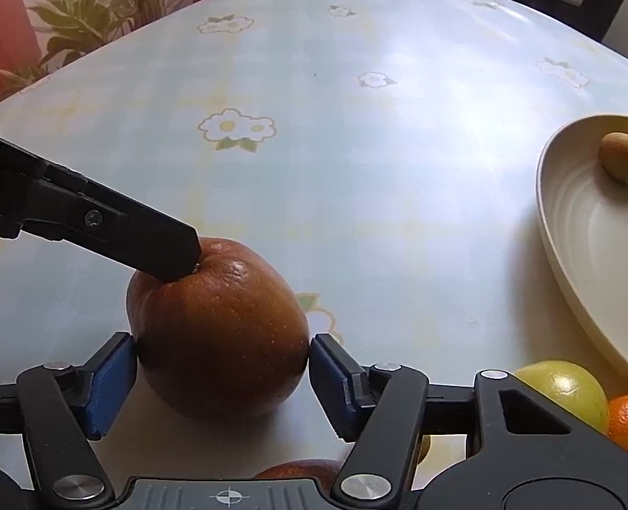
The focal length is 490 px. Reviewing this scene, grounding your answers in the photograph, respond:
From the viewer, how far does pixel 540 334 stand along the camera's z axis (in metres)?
0.203

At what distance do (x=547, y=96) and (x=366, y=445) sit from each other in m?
0.318

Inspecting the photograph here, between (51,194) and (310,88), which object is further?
(310,88)

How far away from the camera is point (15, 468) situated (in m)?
0.140

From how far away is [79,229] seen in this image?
0.371 feet

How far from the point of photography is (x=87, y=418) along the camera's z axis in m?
0.088

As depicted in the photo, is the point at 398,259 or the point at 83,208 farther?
the point at 398,259

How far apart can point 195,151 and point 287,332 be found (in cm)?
17.1

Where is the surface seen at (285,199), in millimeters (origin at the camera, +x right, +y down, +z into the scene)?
(-14, -28, 245)

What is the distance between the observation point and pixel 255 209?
0.241 m

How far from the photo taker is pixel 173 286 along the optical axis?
125 mm

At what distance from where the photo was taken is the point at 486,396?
0.287 ft

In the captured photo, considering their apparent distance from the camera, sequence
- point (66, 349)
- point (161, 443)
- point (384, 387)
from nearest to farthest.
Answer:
point (384, 387)
point (161, 443)
point (66, 349)

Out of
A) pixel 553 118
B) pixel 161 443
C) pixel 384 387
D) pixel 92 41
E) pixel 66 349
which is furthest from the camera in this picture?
pixel 92 41

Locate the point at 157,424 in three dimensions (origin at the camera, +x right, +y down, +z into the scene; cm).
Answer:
(-5.8, 6.6, 17.3)

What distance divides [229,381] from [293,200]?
134mm

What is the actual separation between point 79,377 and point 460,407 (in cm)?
8.0

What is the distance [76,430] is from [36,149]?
280 millimetres

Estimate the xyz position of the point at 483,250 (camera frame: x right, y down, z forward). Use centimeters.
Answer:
(8.2, -0.2, 22.7)

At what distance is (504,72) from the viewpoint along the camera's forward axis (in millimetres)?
331

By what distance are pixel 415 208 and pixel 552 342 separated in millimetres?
94

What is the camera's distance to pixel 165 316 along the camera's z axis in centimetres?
12.4
